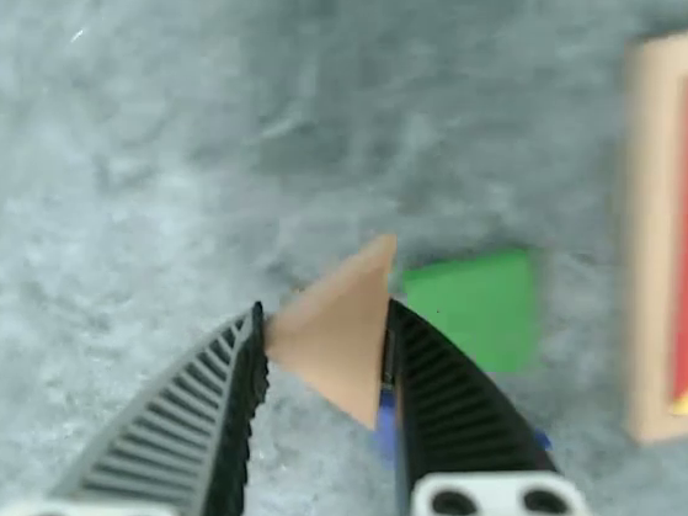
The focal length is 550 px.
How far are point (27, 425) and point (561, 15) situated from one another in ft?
0.641

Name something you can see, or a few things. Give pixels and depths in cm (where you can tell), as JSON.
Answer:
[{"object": "green square", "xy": [478, 304], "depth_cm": 15.4}, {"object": "tan triangle", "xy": [335, 344]}]

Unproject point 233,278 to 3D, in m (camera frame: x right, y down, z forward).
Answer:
(-0.032, 0.006, 0.160)

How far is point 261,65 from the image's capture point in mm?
139

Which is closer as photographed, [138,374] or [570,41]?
[570,41]

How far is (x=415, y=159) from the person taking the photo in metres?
0.148

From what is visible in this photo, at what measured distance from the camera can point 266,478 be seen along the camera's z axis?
7.38 inches

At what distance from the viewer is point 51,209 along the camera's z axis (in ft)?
0.497

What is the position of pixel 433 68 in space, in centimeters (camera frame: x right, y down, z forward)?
(2.2, -4.7, 14.0)

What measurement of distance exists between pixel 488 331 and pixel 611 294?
0.133 ft

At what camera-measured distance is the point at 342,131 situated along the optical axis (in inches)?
5.71

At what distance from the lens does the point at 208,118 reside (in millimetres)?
143

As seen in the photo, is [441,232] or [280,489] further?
[280,489]

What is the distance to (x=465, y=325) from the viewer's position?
15.6 centimetres

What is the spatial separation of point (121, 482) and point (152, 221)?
88 millimetres

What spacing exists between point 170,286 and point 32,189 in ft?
0.146

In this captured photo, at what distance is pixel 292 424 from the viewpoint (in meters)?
0.179

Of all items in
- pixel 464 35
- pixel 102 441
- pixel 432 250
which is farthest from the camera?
pixel 432 250
